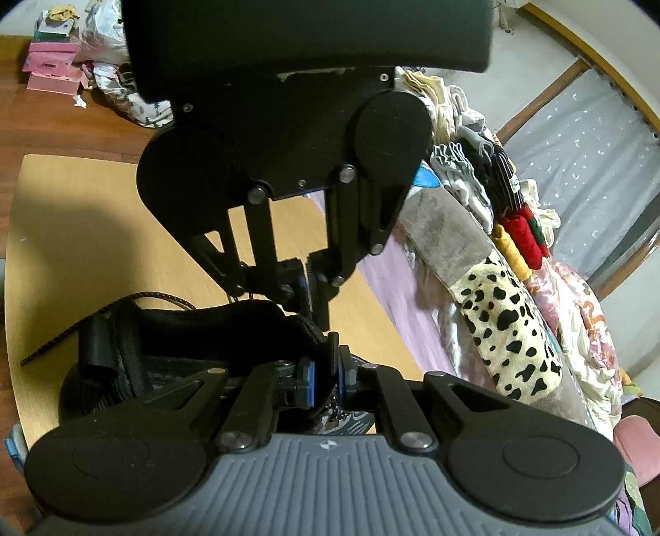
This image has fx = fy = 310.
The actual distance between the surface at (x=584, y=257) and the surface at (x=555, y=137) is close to 94.8 cm.
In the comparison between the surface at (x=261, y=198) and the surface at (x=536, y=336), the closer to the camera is the surface at (x=261, y=198).
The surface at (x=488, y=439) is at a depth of 5.0 cm.
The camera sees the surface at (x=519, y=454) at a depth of 4.3 cm.
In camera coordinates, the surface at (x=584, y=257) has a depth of 162.2 cm.
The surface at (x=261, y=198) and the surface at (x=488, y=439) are 10.7 cm apart.
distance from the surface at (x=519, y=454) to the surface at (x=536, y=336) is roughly 55.6 cm
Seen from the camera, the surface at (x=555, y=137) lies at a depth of 169.3 cm.
